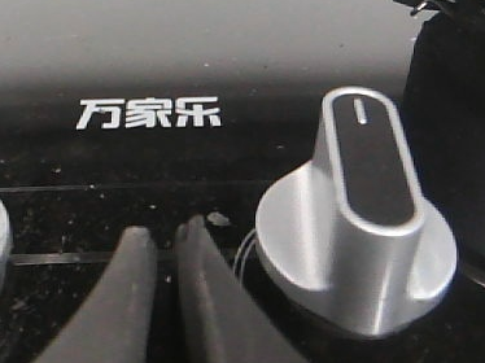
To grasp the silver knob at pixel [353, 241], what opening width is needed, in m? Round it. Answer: 0.04 m
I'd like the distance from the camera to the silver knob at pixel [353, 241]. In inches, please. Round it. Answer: 5 in
